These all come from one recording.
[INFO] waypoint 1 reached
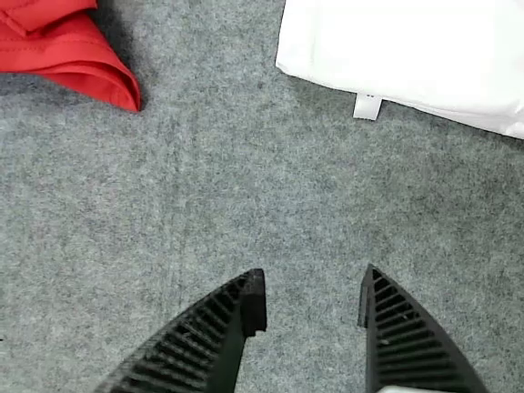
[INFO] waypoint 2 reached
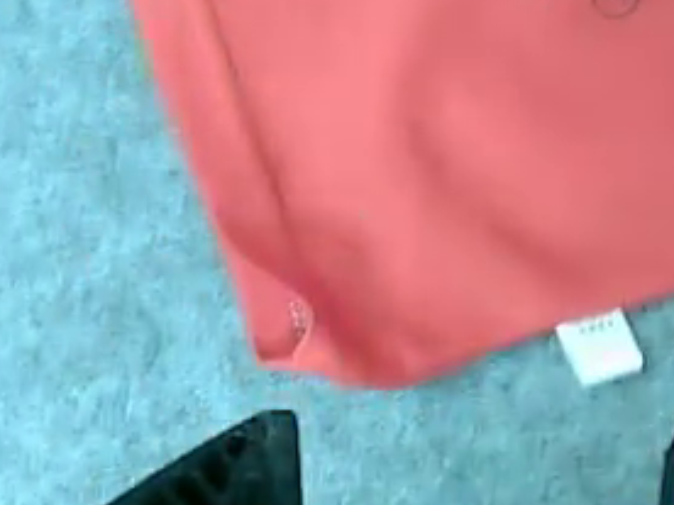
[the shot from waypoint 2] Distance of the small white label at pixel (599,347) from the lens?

25.7 cm.

